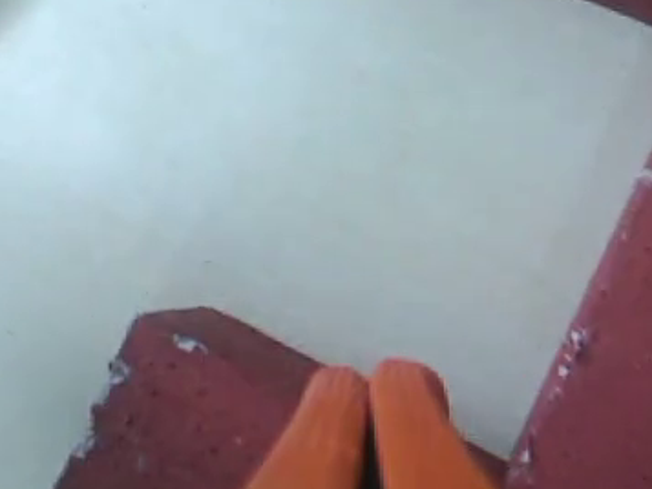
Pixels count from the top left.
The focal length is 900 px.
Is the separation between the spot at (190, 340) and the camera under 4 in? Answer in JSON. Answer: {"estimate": false}
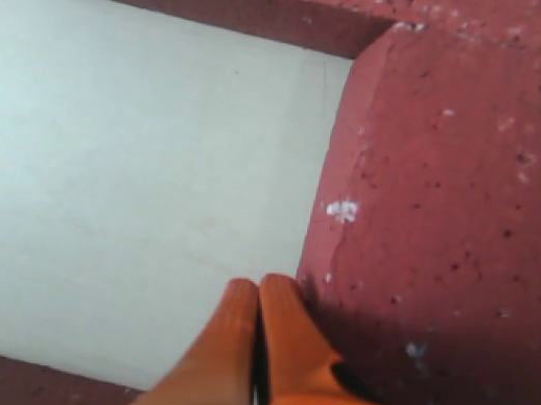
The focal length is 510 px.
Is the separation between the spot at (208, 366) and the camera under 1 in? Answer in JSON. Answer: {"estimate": false}
